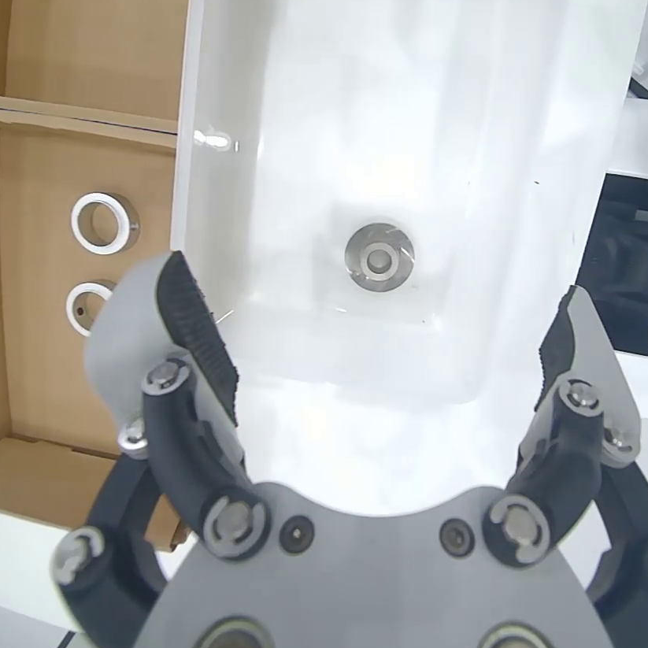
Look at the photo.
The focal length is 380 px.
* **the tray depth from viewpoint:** 20.1cm.
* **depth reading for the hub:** 29.3cm.
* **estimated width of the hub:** 5.5cm.
